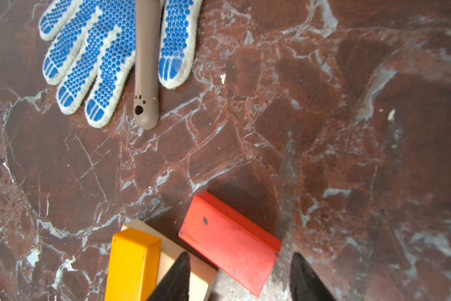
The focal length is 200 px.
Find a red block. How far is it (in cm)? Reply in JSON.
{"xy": [228, 238], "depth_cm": 11.6}
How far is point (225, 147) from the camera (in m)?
0.14
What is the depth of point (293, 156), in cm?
12.2
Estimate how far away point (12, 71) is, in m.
0.21
